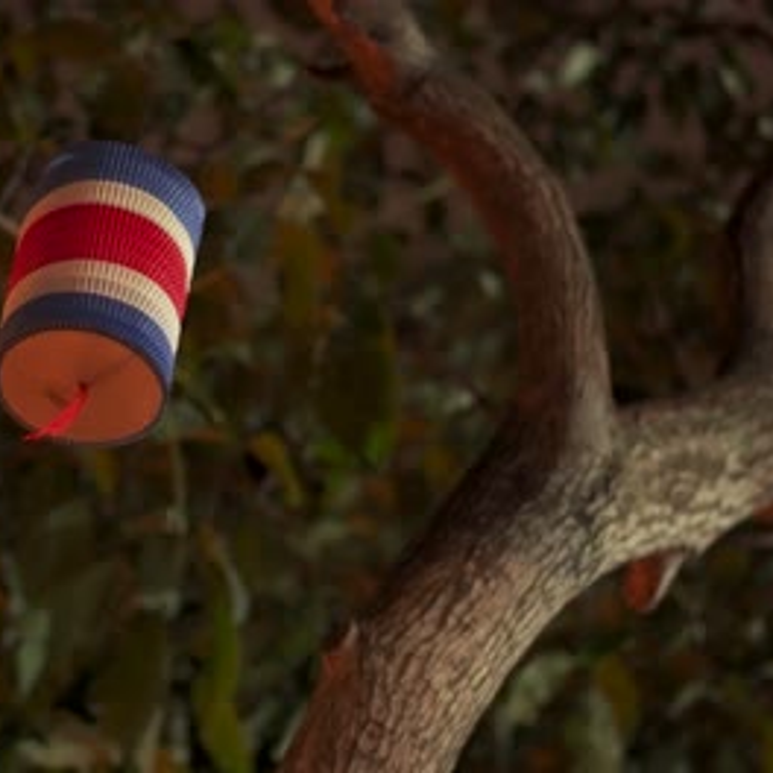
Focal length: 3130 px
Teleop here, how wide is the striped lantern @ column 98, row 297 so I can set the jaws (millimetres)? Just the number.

148

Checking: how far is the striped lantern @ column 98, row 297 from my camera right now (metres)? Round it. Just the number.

2.58

